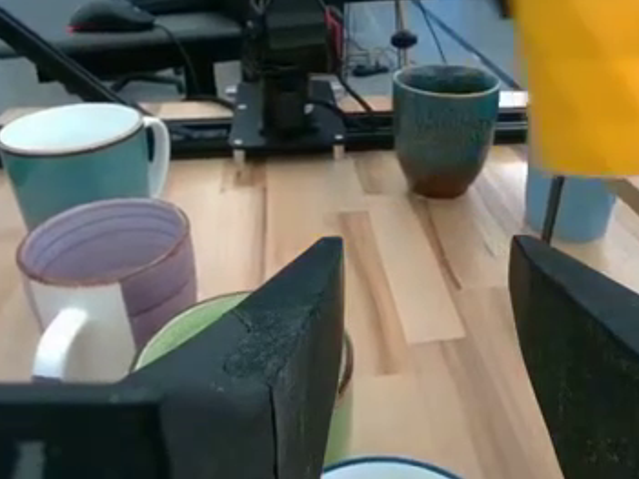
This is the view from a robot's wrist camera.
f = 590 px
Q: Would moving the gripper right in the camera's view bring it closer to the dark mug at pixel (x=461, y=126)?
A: Yes
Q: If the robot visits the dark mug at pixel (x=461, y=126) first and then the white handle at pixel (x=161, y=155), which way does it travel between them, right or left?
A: Left
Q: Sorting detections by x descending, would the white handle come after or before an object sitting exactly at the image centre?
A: After
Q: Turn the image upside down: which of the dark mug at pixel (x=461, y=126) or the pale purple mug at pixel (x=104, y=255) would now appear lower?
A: The dark mug
